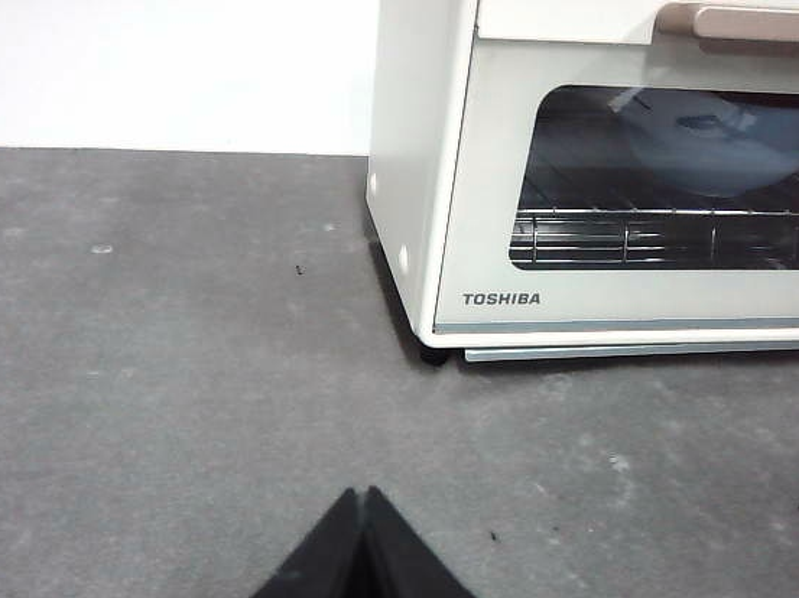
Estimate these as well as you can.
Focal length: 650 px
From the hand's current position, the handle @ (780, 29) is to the right.
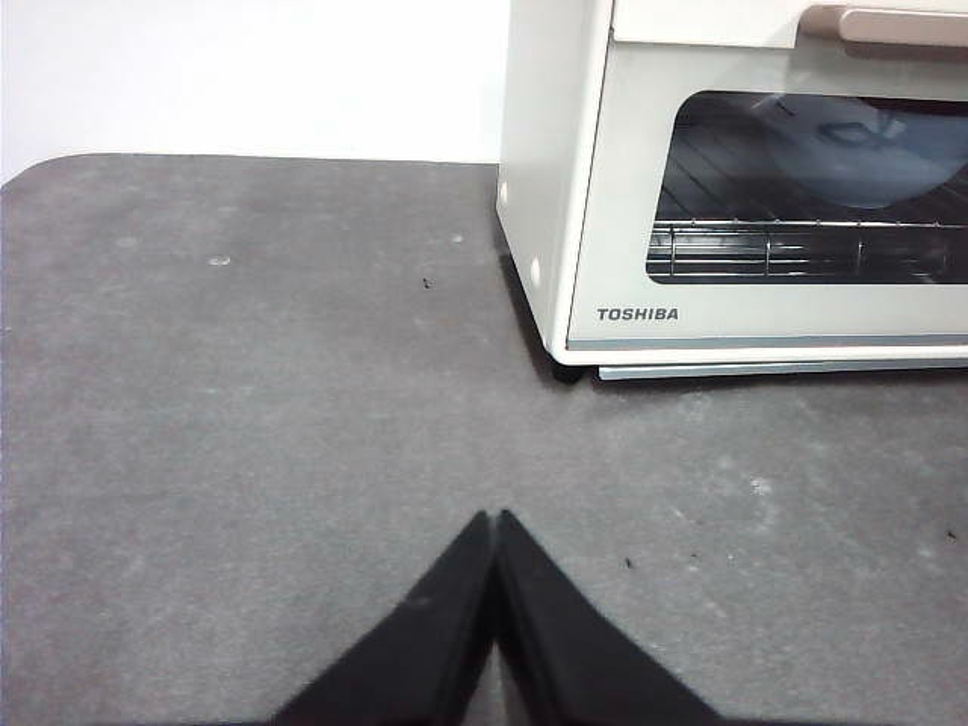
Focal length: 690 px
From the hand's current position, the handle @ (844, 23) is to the right.
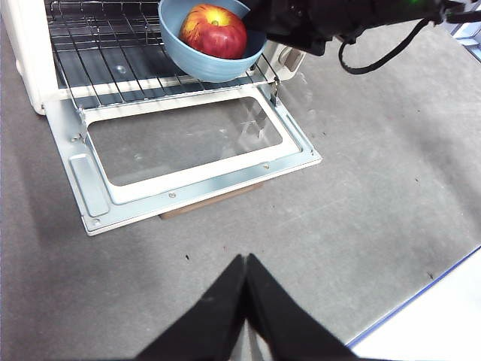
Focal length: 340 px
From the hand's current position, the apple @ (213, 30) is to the left.
